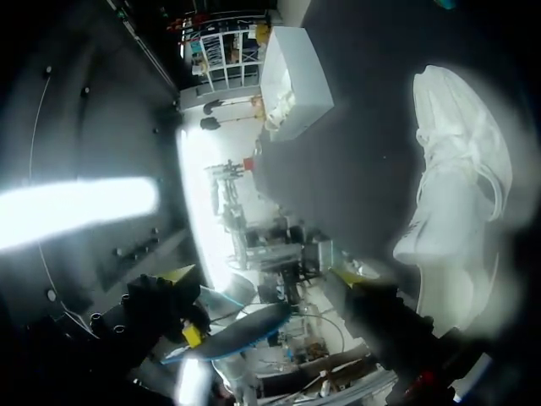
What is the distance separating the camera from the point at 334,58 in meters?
0.276

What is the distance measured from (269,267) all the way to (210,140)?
3.918 meters

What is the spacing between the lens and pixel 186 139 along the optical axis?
460.2cm

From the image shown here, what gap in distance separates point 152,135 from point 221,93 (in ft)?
7.595

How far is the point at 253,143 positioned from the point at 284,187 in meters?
3.959

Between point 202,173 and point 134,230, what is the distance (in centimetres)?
240.9

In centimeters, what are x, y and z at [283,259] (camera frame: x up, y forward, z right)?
(-68.8, 218.5, 24.3)

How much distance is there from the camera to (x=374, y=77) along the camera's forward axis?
0.199 meters

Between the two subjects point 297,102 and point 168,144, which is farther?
point 168,144

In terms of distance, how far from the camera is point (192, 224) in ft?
15.673

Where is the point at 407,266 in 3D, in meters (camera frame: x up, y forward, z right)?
(-0.105, 0.216, 0.244)

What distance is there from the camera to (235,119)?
460.0 cm

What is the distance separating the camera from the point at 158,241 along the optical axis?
3584 mm

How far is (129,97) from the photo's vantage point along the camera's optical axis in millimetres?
2459

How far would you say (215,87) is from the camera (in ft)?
14.232

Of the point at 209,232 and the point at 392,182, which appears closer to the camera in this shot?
the point at 392,182

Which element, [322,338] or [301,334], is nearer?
[322,338]

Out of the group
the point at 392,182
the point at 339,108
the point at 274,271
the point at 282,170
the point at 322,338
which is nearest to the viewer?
the point at 392,182

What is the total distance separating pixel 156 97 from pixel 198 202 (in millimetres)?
3264

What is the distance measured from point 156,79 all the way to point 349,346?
692.3 cm

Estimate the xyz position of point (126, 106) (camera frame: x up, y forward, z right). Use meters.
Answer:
(2.039, 2.448, -2.871)

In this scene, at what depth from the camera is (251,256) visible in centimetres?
213.8

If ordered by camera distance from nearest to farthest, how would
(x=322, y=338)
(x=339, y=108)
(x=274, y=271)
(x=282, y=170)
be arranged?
(x=339, y=108), (x=282, y=170), (x=274, y=271), (x=322, y=338)
